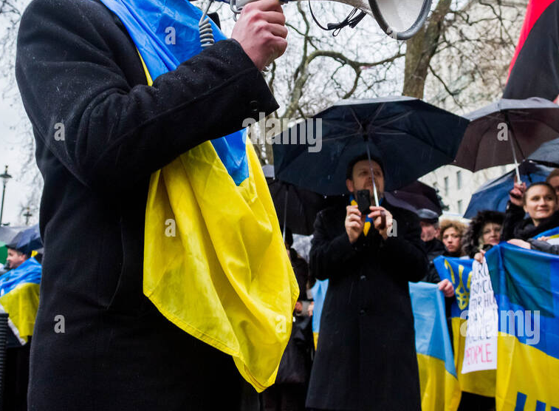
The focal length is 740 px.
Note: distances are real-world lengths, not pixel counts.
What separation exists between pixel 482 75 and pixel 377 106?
365 inches

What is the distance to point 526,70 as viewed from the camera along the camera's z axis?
695cm

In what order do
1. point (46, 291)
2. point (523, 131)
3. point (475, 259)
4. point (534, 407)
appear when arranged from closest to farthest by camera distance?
1. point (46, 291)
2. point (534, 407)
3. point (475, 259)
4. point (523, 131)

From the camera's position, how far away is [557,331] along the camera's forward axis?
447cm

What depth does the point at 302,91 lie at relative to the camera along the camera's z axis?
1574 cm

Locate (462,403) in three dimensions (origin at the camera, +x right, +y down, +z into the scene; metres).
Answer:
(1.39, 1.50, 5.69)

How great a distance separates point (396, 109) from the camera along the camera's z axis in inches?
218

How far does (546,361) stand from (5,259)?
1246 centimetres

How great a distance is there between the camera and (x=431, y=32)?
13105 mm

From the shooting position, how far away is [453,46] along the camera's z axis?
46.6 feet

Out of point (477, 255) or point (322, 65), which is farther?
point (322, 65)

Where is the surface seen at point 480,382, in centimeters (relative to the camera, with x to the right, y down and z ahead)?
(146, 128, 546)

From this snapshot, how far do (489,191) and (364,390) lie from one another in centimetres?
416

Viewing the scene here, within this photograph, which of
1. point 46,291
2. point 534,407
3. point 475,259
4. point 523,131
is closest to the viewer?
point 46,291

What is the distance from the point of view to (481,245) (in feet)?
20.8

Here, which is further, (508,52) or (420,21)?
(508,52)

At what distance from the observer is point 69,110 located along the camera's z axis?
4.28 feet

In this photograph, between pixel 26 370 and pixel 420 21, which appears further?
pixel 26 370

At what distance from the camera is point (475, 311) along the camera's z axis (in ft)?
17.9

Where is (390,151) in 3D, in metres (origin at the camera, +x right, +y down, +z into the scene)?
(0.87, -0.43, 5.81)

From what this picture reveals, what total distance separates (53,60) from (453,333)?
17.1ft

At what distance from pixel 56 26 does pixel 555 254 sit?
4000 mm

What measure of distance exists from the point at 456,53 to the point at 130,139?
554 inches
